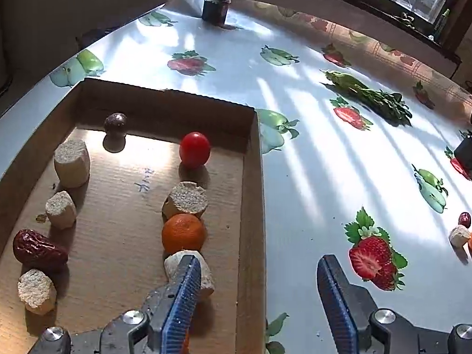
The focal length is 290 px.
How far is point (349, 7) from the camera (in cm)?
104.2
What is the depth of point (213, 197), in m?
0.25
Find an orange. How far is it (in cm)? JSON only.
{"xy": [184, 233], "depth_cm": 18.6}
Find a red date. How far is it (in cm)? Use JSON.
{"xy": [35, 249], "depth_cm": 14.1}
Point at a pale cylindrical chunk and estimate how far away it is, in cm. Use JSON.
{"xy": [71, 155], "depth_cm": 19.2}
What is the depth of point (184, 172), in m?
0.25
